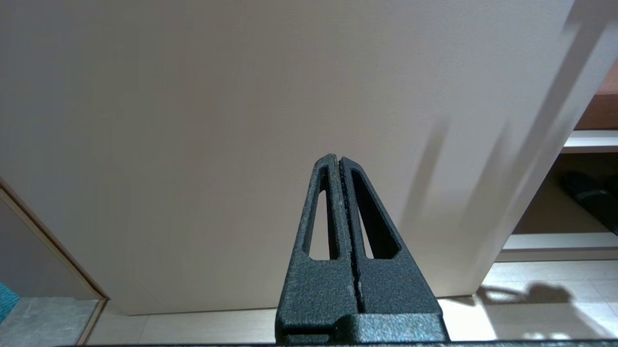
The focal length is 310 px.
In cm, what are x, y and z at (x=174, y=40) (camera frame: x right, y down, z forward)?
(-16.7, -17.2, 38.9)

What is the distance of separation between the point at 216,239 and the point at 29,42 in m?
0.413

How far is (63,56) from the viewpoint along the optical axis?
1.303 feet

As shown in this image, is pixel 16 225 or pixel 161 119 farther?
pixel 16 225

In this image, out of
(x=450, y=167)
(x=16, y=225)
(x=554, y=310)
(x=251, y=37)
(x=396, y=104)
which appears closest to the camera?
(x=251, y=37)

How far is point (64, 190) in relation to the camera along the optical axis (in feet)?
1.766

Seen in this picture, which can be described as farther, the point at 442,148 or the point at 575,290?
the point at 575,290

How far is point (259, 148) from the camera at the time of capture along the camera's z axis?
0.497 meters

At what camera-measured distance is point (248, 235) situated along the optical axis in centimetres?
63.1

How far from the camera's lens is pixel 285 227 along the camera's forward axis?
2.027 ft

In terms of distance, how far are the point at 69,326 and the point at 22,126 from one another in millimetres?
599

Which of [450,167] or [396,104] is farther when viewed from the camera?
[450,167]

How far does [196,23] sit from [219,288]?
58.9 centimetres

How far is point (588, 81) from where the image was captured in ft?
1.468

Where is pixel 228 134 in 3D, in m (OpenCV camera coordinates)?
(-0.123, -0.066, 0.478)

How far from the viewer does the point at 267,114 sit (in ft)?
1.506

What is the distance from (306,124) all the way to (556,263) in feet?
2.908

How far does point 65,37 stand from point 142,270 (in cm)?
49.4

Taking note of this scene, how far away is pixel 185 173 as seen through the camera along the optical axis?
0.524 m

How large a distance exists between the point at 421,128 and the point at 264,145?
243 millimetres

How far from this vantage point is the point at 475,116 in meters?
0.476

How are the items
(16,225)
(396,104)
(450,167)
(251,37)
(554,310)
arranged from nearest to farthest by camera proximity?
(251,37) → (396,104) → (450,167) → (16,225) → (554,310)

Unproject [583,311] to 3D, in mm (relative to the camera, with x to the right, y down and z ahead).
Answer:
(703, 341, 802)
